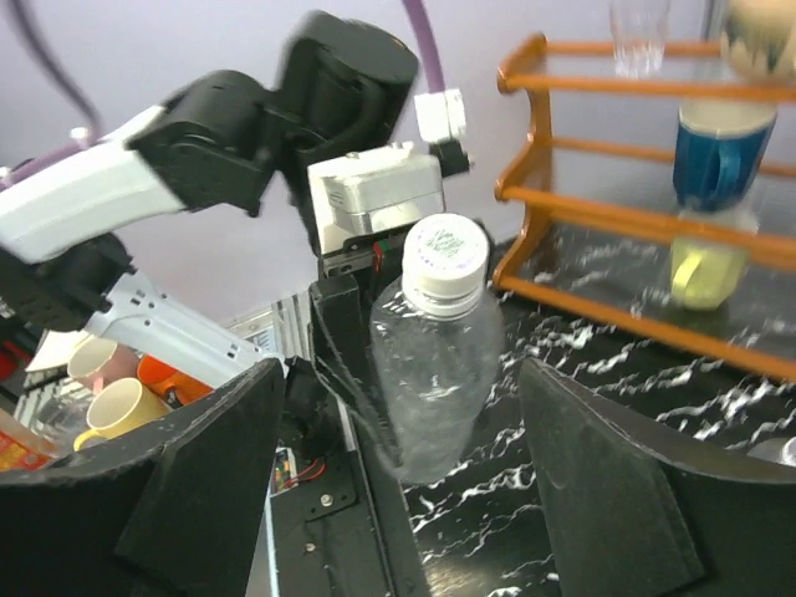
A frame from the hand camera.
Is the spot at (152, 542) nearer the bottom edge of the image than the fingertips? yep
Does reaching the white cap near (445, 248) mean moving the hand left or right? right
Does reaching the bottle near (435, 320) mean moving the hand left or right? right
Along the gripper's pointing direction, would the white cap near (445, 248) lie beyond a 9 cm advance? nope
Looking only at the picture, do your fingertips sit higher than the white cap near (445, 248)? nope
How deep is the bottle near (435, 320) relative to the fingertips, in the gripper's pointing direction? 3.3 cm
